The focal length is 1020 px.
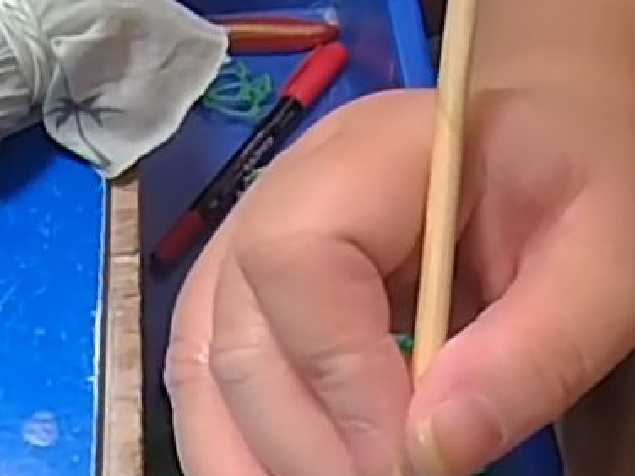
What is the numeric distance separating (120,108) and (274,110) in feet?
0.63

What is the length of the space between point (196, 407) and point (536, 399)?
0.06m

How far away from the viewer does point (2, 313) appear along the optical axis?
0.24 metres

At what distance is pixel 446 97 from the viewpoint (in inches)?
6.39

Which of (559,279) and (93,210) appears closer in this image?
(559,279)

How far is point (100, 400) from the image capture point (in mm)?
234

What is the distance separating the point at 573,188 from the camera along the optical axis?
18.2 cm

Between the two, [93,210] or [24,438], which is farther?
[93,210]

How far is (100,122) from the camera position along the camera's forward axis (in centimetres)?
26.3

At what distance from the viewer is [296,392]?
0.553ft

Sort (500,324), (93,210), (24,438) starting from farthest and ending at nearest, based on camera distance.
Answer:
(93,210) → (24,438) → (500,324)

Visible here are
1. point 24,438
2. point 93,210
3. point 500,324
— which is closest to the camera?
point 500,324

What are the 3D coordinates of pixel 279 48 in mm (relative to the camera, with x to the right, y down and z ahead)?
(-18, -88, 472)

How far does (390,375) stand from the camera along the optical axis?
0.16m

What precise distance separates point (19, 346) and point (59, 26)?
0.08 metres

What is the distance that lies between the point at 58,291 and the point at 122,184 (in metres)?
0.04

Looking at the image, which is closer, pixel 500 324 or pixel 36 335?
pixel 500 324

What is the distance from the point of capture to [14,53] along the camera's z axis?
0.24 metres

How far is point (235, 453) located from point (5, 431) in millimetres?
74

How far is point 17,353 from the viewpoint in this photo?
23.7 cm

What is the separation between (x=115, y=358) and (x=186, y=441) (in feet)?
0.22

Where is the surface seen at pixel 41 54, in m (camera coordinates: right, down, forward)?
(-0.067, -0.044, 0.240)

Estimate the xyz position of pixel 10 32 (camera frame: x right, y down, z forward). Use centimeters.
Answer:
(-7.3, -4.9, 23.4)
